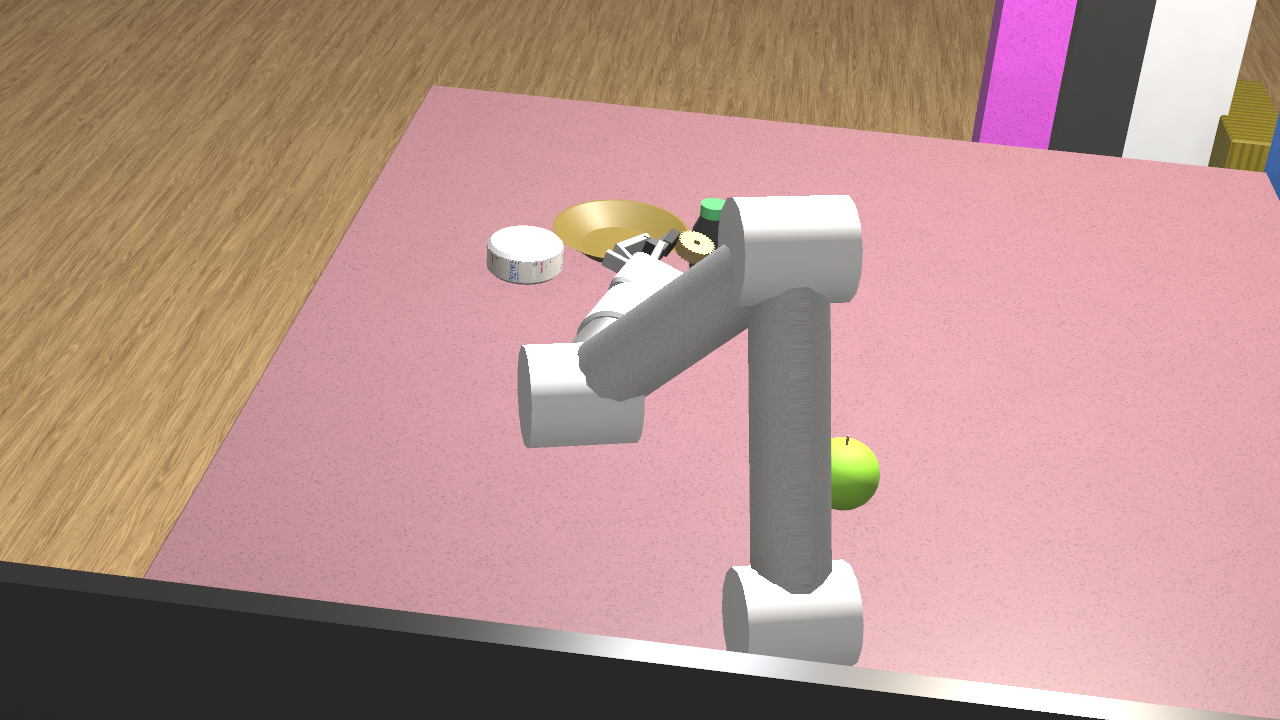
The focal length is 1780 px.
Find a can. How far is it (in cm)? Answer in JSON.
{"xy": [525, 255], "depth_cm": 195.0}
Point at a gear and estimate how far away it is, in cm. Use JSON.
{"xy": [693, 246], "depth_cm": 157.1}
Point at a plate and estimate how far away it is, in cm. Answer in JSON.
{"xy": [612, 225], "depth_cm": 209.7}
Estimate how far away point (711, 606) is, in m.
1.49
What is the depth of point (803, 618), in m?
1.29
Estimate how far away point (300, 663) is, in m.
1.11
